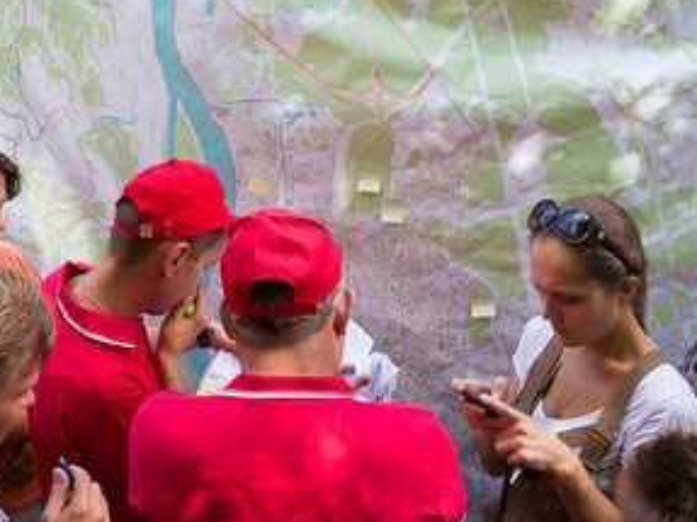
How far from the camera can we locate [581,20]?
252 centimetres

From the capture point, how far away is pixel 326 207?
2.77m

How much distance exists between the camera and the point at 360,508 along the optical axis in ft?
5.00

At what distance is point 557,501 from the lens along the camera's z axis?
2047mm

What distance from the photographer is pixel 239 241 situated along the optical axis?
1666 millimetres

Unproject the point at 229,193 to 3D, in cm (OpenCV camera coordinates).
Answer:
(-40, -23, 286)

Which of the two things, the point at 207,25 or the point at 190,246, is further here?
the point at 207,25

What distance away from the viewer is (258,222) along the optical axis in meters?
1.69

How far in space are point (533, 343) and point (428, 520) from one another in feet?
2.77

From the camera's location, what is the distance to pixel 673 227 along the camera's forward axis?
2547mm

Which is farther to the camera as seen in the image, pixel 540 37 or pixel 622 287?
pixel 540 37

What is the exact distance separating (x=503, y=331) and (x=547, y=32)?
0.90 metres

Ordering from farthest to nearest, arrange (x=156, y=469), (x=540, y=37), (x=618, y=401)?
(x=540, y=37) > (x=618, y=401) > (x=156, y=469)

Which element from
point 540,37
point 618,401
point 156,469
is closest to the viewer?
point 156,469

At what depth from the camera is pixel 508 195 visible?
8.62ft

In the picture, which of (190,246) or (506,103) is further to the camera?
(506,103)

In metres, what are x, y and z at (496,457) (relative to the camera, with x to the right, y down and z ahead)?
(0.37, 0.49, 2.25)

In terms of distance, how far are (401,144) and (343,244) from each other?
0.36 metres

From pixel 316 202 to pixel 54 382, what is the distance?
1.07m

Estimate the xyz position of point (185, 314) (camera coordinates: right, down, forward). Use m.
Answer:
(-0.43, 0.13, 2.25)

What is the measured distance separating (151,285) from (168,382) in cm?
27

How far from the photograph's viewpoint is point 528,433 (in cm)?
185

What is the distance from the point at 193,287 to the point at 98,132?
1105 millimetres
